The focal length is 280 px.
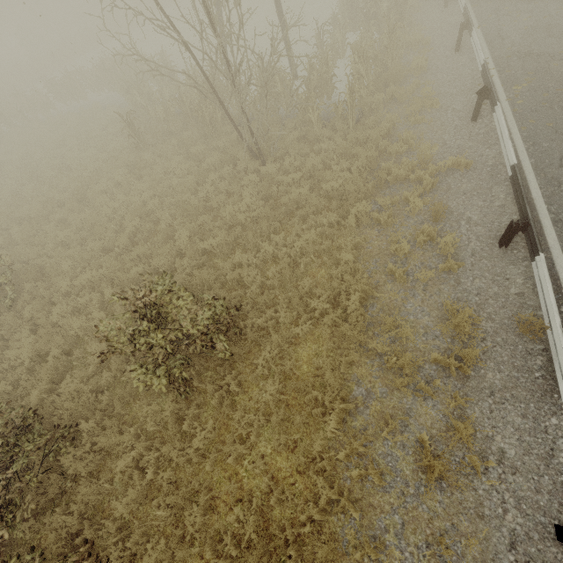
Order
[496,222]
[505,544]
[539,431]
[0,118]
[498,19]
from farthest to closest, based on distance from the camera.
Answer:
[0,118] → [498,19] → [496,222] → [539,431] → [505,544]

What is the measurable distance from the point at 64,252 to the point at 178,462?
848cm

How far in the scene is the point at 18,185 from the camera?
14.5m

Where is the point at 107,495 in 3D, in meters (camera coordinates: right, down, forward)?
(-3.43, 4.23, 5.56)

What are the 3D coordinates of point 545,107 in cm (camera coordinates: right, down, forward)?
(749, -493, 798)

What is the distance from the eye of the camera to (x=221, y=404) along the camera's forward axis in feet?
19.7

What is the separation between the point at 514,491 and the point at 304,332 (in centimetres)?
412

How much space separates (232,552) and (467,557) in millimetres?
3453

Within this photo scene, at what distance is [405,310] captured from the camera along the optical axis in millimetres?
5992

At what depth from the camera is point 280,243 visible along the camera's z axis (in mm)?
7848

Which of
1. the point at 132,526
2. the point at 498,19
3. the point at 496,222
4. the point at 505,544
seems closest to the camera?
the point at 505,544

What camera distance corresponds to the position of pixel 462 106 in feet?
30.5

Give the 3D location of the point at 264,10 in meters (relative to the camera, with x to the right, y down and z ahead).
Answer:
(-1.45, -22.93, 23.86)

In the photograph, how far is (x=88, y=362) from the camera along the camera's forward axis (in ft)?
24.2

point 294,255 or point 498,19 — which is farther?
point 498,19

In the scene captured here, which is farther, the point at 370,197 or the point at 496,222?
the point at 370,197

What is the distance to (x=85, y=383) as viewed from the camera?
23.0 feet

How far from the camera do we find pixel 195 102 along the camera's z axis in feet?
39.9

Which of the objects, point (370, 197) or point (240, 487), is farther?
point (370, 197)

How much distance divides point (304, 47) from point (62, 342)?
1960 cm

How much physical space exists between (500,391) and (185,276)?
7548 mm

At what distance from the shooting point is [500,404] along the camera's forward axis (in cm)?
471
